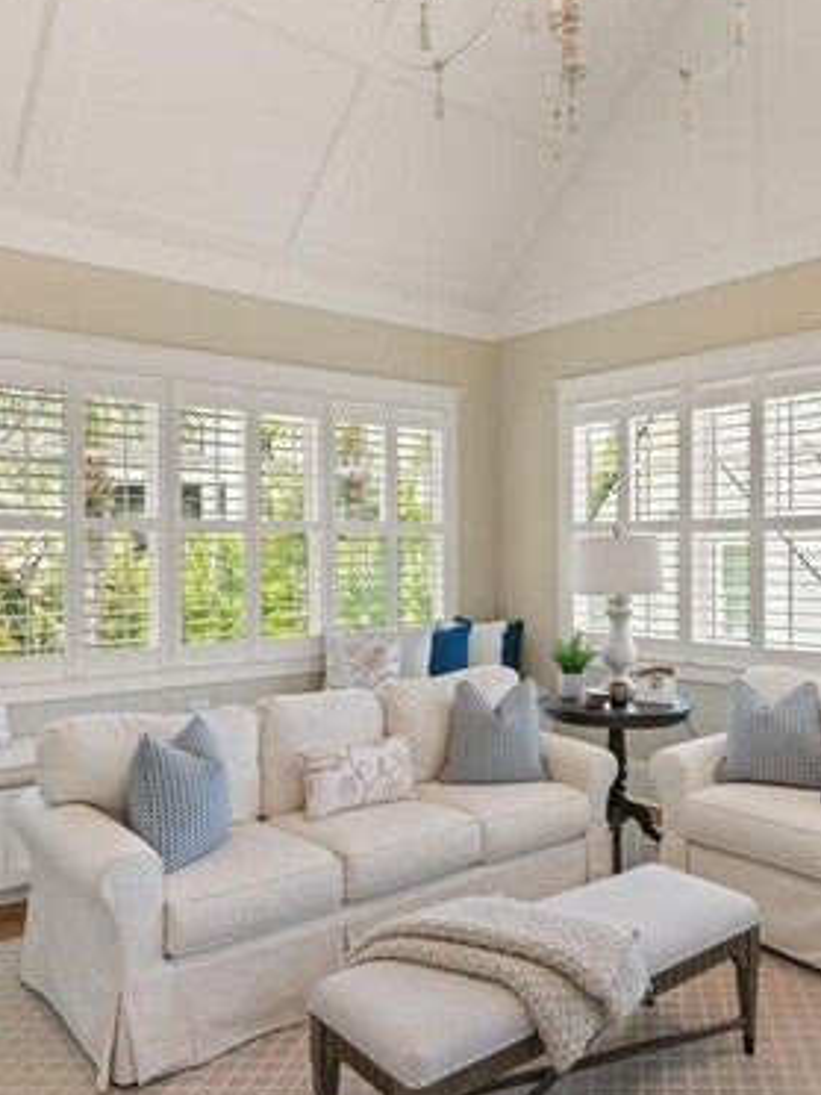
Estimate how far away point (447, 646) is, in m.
5.625
